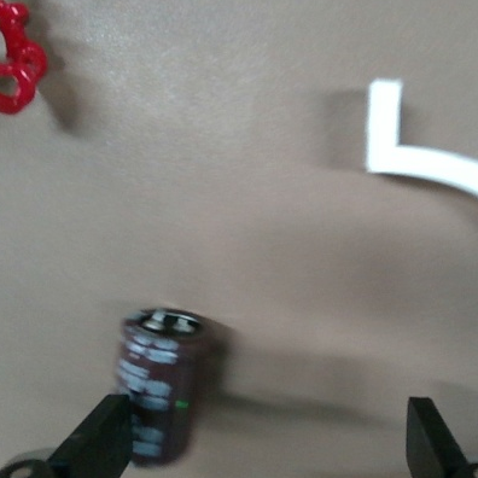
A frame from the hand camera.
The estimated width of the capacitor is 2.6cm.
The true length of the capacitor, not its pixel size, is 5.1cm.
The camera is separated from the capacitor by 14.3cm.
